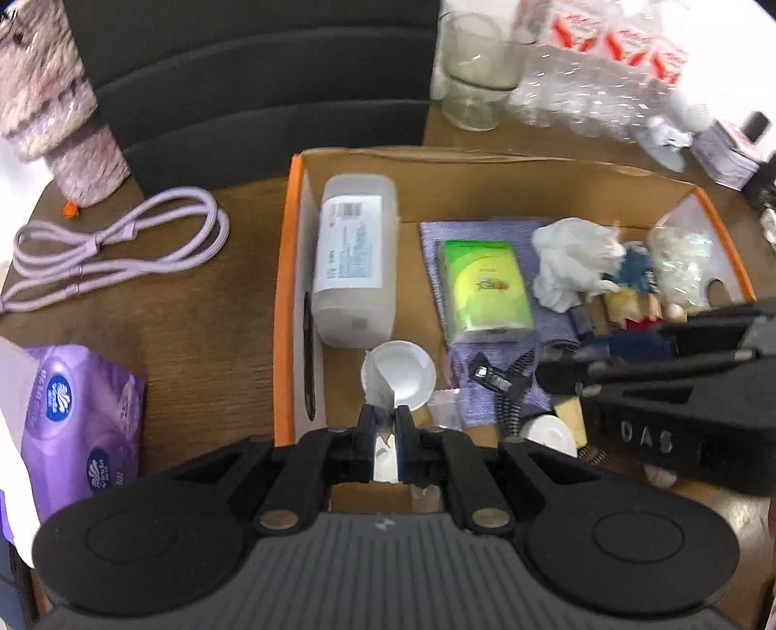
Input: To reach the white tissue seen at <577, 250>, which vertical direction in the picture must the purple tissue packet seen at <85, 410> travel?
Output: up
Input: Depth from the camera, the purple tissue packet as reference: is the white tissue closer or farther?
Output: farther
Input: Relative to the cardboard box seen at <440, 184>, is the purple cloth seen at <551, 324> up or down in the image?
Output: down
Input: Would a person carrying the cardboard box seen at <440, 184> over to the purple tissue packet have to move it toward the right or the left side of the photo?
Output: left
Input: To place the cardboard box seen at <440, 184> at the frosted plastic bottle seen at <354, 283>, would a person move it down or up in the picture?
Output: down
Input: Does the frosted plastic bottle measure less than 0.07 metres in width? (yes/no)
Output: Yes.
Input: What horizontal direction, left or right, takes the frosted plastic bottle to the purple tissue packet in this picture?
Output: left
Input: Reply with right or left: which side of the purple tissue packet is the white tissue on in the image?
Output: right
